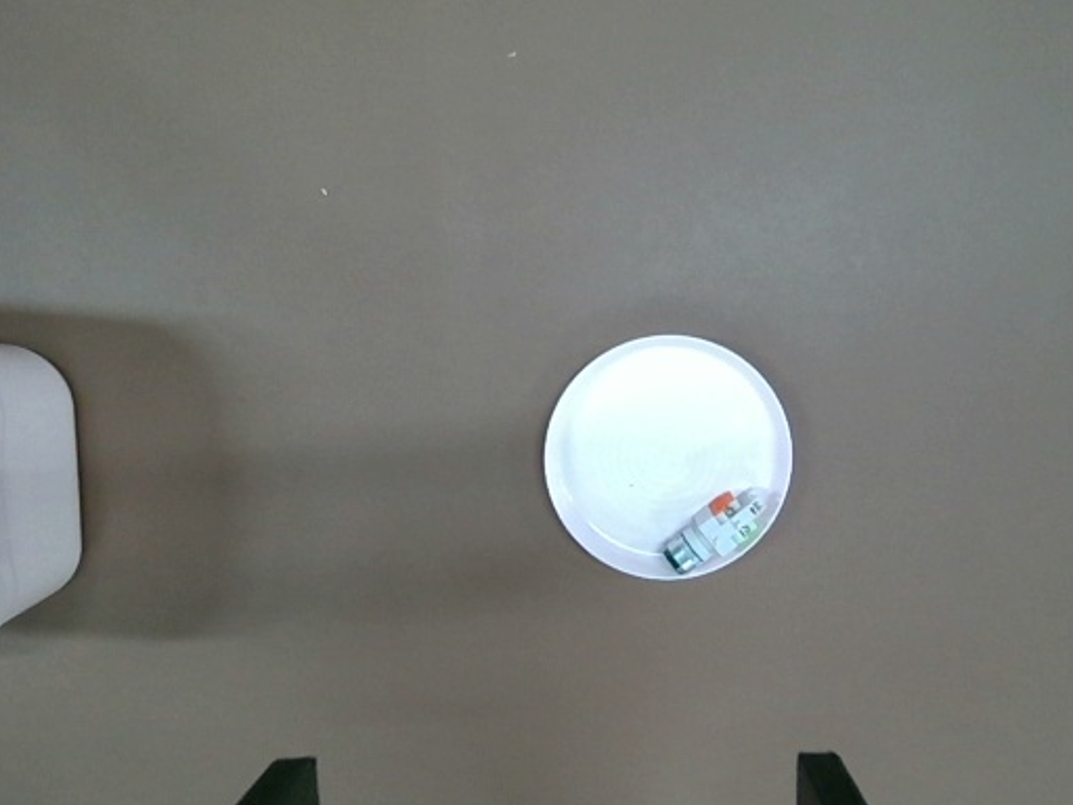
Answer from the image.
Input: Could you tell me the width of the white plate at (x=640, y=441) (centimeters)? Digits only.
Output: 18.6
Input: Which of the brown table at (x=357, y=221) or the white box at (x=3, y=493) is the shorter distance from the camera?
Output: white box
